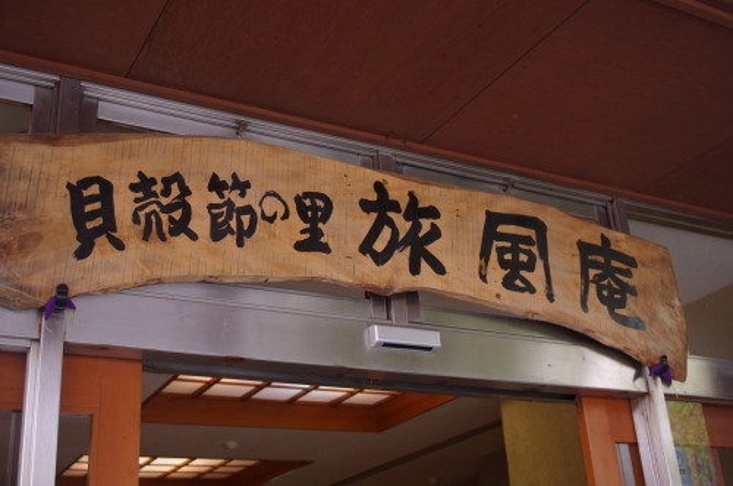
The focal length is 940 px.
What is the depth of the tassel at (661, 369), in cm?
312.6
